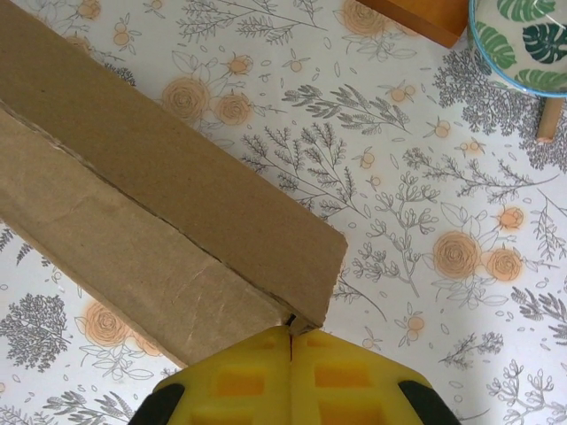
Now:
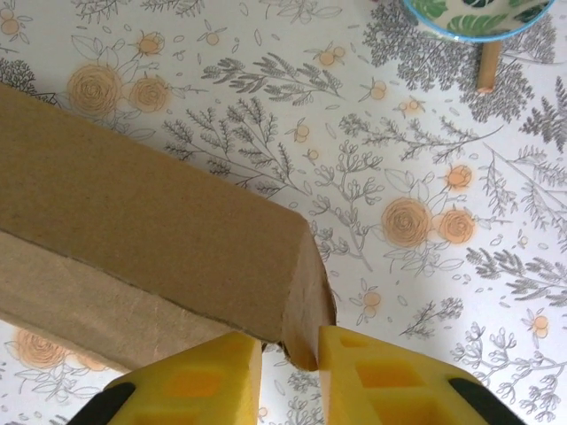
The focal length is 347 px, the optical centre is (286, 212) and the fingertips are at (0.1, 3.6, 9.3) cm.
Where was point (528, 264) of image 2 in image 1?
out of view
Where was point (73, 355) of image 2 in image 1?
[132, 338]
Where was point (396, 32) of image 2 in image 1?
[464, 78]
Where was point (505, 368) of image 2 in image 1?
[540, 410]
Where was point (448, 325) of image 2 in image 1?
[487, 359]
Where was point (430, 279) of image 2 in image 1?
[473, 311]
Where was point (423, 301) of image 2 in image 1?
[465, 332]
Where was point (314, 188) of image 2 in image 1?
[374, 212]
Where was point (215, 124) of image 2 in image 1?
[289, 143]
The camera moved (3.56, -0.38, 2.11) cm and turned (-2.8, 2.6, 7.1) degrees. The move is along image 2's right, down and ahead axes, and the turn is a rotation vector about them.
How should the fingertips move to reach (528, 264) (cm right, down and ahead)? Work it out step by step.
In image 1: out of view, so can't triangulate
Depth by eye ≈ 27.4 cm
Right of the camera ≈ 19.4 cm
Down from the camera ≈ 4.2 cm
Offset = (right, down, depth) - fingertips = (19.4, 4.2, 27.4) - (0.1, 3.6, 9.3) = (19.3, 0.6, 18.1) cm
If I closed now, would that point be between the fingertips? no
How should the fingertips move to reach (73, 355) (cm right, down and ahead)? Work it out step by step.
In image 1: (132, 338)
Lens distortion: small
Without the rotation = (132, 338) rotated by (2.8, -2.6, -7.1) degrees = (132, 340)
Parallax in x = 132 - 73 = 59 px
Pixels from centre = 132 - 286 = -154 px
Depth = (focal length × move right - pixels from centre × move ahead) / parallax = (347 × 3.56 - (-154) × 2.11) / 59 = (1235.32 - (-324.94)) / 59 = 1560.26 / 59 = 26.4 cm
Right of the camera ≈ -16.4 cm
Down from the camera ≈ 11.1 cm
Offset = (right, down, depth) - fingertips = (-16.4, 11.1, 26.4) - (0.1, 3.6, 9.3) = (-16.5, 7.5, 17.1) cm
If I closed now, would that point be between the fingertips? no
